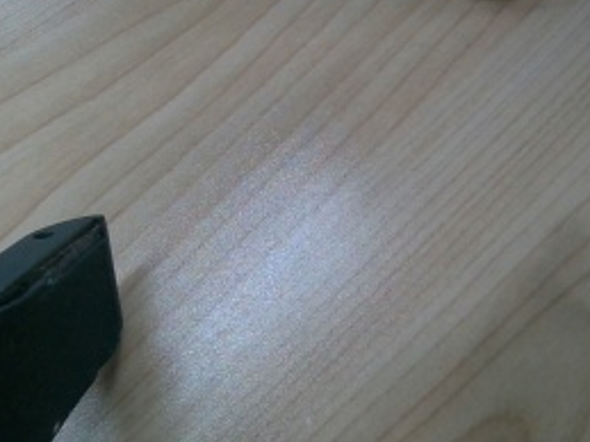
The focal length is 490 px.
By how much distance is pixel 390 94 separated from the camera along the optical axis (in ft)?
0.40

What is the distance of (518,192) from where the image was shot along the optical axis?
10.8cm

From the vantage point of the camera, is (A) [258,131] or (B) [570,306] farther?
(A) [258,131]

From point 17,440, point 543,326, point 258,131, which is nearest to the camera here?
point 17,440

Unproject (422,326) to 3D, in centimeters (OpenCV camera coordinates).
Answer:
(2.6, 2.1, 9.7)

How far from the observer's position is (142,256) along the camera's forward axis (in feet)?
0.35

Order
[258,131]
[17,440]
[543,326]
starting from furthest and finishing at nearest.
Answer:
[258,131] > [543,326] > [17,440]

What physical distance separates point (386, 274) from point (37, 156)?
0.08m

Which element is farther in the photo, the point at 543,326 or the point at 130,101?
the point at 130,101

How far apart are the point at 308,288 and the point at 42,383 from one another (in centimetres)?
5.0

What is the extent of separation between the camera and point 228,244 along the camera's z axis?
0.348 feet

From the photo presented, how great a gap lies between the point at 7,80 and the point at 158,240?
0.06 meters

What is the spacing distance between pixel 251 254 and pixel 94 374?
0.122 feet

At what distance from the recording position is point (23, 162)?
0.12m

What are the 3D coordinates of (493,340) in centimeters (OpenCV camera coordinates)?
(3.9, 2.4, 9.5)

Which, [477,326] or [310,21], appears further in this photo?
[310,21]

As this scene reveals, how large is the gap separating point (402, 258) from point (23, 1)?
0.12 metres

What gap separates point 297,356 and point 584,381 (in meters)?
0.06

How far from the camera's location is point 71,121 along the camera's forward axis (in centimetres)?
12.1

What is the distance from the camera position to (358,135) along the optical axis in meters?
0.12

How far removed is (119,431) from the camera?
91 mm

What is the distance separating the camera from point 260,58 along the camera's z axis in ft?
0.42

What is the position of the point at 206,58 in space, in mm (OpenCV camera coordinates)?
(-22, -41, 128)
